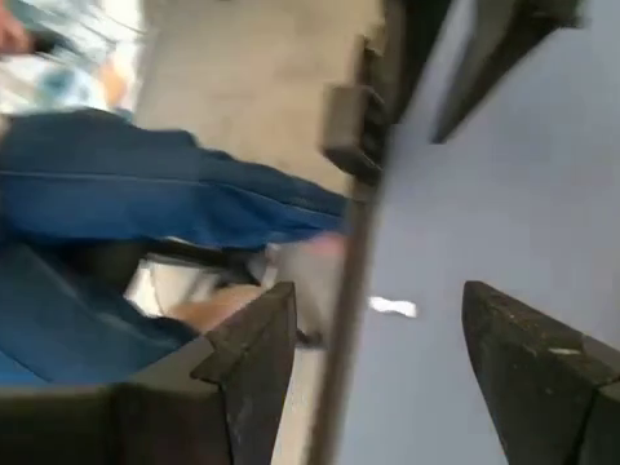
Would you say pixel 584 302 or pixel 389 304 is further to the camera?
pixel 389 304

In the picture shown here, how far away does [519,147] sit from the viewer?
25.2 centimetres

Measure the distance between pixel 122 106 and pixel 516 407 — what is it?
2.07 m

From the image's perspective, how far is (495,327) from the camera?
8.6 cm

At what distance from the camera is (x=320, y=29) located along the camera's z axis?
1.45 metres

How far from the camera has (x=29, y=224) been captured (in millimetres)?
616

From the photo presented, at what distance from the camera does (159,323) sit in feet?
2.24

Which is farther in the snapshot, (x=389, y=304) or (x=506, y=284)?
(x=389, y=304)

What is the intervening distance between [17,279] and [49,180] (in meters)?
0.16

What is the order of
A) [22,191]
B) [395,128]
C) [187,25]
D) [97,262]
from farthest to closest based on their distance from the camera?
[187,25], [97,262], [22,191], [395,128]

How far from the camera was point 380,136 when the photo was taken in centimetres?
27.3

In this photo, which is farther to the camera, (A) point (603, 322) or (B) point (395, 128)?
(B) point (395, 128)

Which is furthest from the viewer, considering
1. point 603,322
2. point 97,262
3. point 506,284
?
point 97,262

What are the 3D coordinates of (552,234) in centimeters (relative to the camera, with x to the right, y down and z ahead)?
(14.0, 0.1, 23.3)

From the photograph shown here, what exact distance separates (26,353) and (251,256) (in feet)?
2.26

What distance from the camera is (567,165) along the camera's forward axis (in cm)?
23.6

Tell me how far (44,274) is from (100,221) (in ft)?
0.38

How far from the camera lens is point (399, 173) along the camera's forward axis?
0.942ft

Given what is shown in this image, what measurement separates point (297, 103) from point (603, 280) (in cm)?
129.9

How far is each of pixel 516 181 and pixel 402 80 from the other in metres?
0.10

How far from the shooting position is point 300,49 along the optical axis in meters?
1.47

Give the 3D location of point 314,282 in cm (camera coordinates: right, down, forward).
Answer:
(1.5, 13.9, 118.6)

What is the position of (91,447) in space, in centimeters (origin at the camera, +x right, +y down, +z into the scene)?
(-1.9, 1.9, 3.8)
